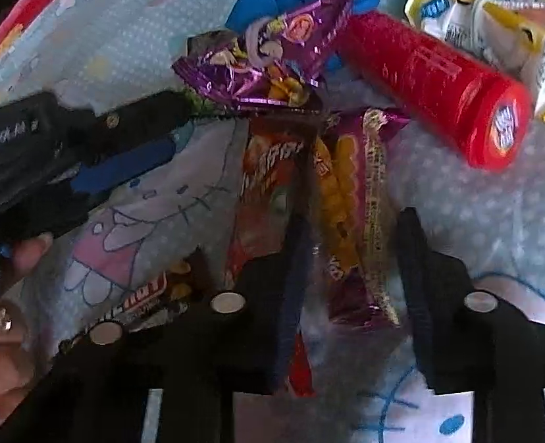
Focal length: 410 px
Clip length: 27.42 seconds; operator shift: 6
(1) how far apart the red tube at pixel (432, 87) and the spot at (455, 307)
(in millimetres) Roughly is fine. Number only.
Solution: 75
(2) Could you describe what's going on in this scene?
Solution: A dark gripper is reaching over a pale patterned cloth scattered with colourful wrappers. A red cylinder lies near the top right, and part of another dark, jaw-like device shows on the left.
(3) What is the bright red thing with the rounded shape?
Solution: A red tube or cylinder
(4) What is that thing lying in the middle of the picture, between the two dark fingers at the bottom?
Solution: It is a shiny wrapper, like one from a snack or sweet.
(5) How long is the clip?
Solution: 27.42 seconds
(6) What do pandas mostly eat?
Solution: Bamboo
